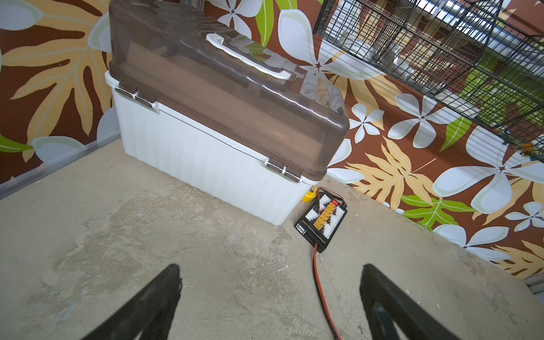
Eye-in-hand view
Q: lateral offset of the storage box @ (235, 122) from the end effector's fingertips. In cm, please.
Left 4.3cm.
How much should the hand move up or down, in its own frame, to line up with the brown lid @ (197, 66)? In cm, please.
Up 8.7cm.
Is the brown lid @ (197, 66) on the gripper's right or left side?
Left.
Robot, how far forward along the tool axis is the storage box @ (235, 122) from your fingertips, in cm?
Around 18.7cm.
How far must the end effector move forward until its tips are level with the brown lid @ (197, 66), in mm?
Around 192mm.
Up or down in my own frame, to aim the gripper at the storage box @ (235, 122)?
Up.
